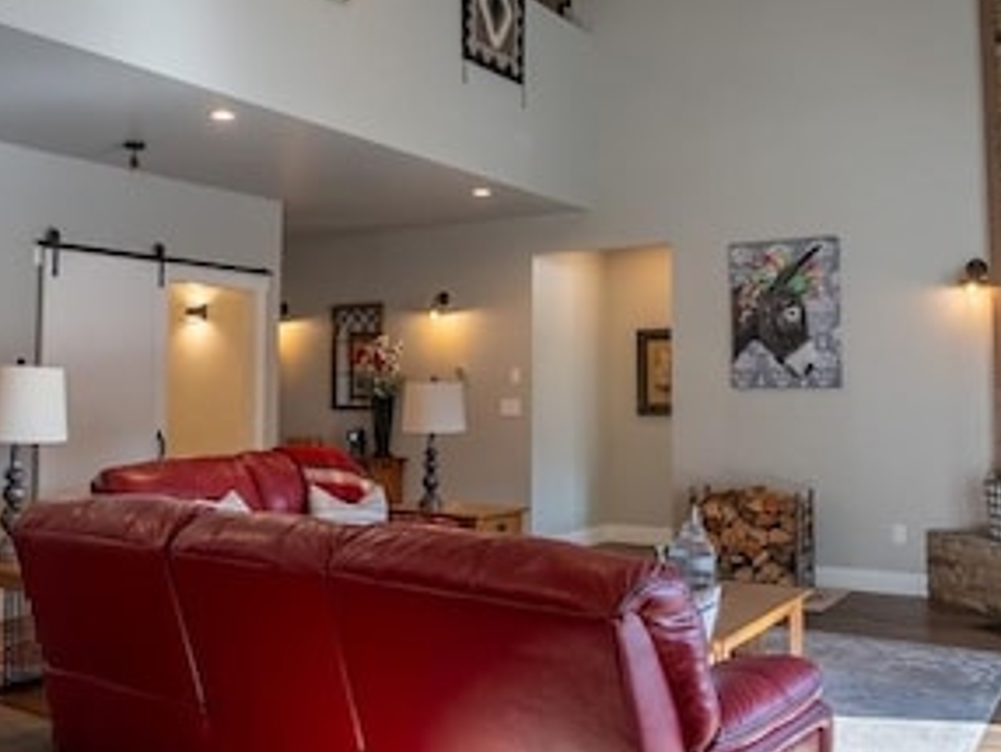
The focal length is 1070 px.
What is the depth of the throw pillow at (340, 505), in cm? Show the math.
Endpoints: (308, 504), (387, 504)
True span ≈ 38.0 cm
Span in pixels = 387 − 308 = 79 px
Distance from the camera = focal length × true span / span in pixels = 1070 × 38.0 / 79 = 514.7 cm
